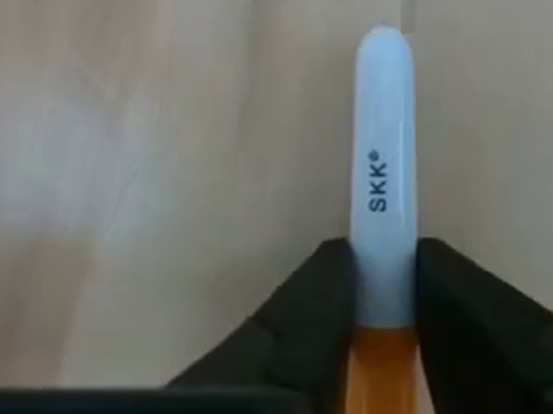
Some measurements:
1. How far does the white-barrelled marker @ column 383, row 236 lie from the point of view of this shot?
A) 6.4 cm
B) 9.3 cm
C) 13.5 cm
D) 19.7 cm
B)
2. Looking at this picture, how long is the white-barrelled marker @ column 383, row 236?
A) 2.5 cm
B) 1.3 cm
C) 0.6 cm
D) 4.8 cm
D)
